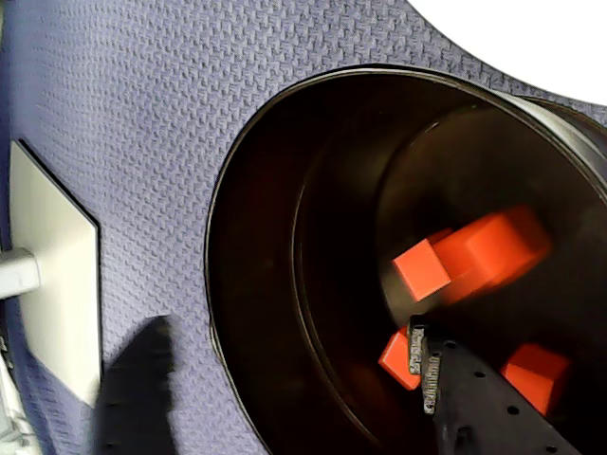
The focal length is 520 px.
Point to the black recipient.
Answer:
(256, 284)

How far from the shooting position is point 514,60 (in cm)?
16.7

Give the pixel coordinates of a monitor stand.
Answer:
[51, 275]
